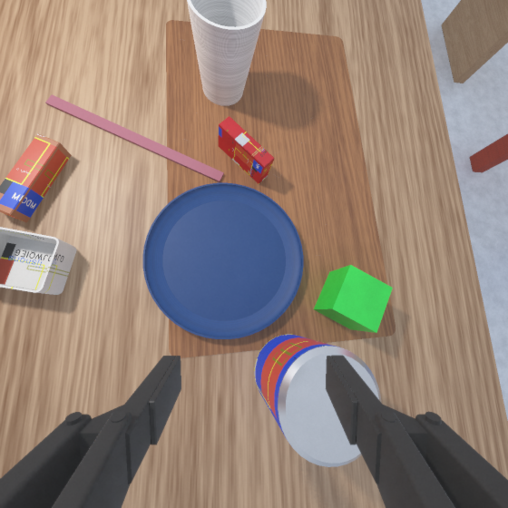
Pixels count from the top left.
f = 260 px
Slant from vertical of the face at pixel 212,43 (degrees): 7
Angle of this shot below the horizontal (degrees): 75
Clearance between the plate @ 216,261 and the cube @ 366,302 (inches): 1.1
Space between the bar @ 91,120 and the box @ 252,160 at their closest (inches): 0.9
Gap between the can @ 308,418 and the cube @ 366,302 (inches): 1.3
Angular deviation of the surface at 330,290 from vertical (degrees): 0
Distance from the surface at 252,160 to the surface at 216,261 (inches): 4.7
